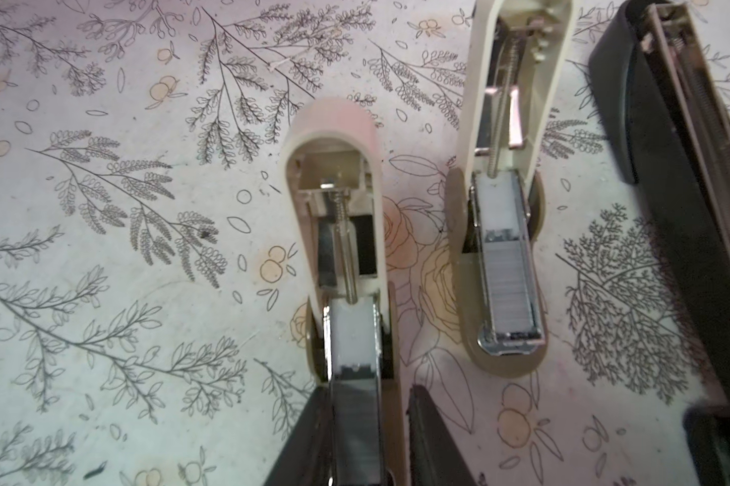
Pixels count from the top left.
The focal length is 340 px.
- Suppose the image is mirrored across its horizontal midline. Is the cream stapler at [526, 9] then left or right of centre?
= right
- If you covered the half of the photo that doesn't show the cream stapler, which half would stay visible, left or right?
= right
